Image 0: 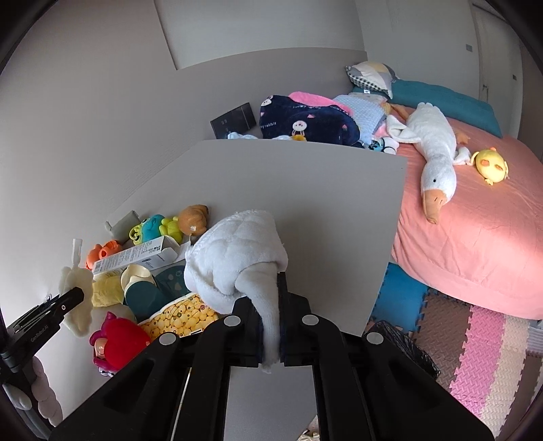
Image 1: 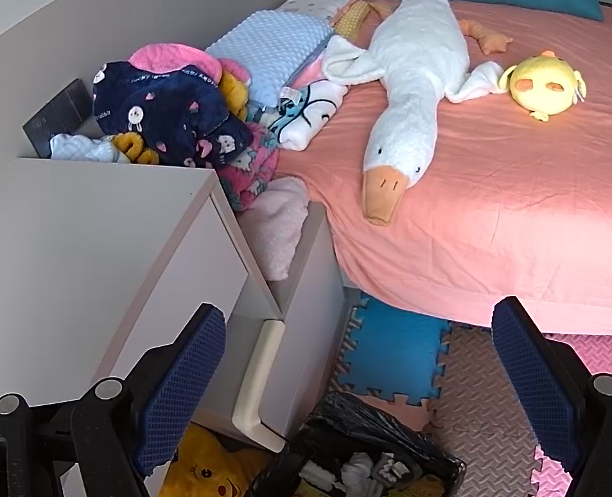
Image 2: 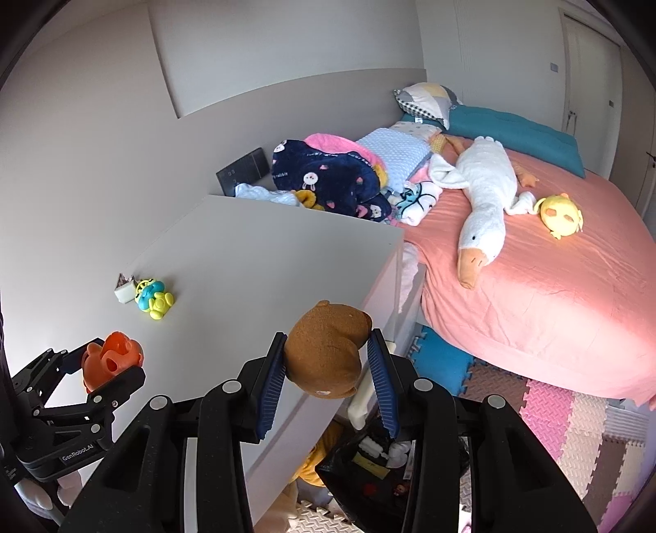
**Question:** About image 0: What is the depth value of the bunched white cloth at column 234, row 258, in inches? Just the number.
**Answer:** 4.4

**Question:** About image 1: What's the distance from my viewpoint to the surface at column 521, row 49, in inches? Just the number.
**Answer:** 39.8

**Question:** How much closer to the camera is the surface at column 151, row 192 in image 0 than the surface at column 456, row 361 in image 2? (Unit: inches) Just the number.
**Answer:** 20.3

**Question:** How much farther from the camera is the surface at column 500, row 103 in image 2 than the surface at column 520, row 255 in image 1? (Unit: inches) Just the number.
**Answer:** 35.1

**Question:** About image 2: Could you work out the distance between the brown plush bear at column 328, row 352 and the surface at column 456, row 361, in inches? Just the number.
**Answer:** 39.2

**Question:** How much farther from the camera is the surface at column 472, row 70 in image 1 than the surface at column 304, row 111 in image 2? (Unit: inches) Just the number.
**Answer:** 7.2

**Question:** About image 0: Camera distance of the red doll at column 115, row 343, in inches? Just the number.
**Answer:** 4.6

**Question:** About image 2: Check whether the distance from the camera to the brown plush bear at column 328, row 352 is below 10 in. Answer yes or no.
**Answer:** yes

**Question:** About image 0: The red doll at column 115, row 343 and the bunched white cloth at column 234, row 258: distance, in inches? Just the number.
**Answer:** 5.3

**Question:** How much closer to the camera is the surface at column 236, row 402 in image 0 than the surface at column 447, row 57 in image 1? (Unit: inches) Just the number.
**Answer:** 28.9

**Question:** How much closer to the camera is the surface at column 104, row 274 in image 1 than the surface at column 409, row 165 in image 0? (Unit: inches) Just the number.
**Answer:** 12.0

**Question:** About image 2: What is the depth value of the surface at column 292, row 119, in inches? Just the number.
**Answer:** 28.0

